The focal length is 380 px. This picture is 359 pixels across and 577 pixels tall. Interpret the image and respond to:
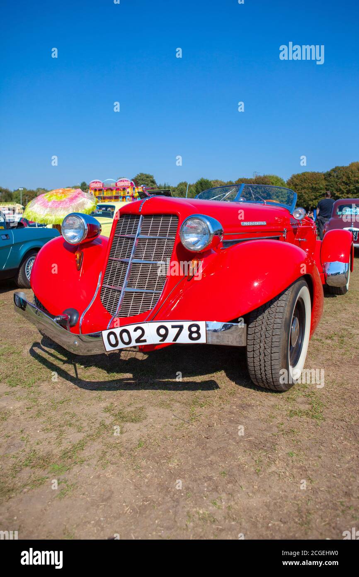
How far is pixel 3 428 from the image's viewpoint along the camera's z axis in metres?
2.49

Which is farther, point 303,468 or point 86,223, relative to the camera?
point 86,223

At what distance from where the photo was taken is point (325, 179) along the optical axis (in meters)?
44.9

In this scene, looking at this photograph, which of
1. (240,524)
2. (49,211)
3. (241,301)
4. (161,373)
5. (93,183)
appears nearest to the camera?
(240,524)

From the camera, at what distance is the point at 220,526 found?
1695mm

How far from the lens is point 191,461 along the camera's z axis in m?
2.14

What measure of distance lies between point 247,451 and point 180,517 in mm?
625

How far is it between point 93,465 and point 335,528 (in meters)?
1.27

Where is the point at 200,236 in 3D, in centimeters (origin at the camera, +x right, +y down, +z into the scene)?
(16, -38, 274)

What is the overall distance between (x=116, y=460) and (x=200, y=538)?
0.70 m

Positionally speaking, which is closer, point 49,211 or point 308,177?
point 49,211

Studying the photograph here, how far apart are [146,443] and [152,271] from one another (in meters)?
1.28

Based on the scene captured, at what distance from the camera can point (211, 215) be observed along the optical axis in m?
3.18

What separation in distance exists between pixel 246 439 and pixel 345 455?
0.57 metres

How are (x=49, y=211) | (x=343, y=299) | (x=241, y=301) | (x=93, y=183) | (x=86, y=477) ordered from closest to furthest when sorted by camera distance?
1. (x=86, y=477)
2. (x=241, y=301)
3. (x=343, y=299)
4. (x=49, y=211)
5. (x=93, y=183)

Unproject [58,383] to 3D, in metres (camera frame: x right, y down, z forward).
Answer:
(-1.01, 0.79, 3.13)

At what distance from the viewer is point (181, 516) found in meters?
1.76

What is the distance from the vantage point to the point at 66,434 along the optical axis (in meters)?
2.43

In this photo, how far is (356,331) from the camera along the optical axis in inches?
173

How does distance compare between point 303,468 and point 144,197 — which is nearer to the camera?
point 303,468

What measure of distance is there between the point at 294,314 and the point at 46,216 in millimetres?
8048

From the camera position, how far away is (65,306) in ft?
10.6
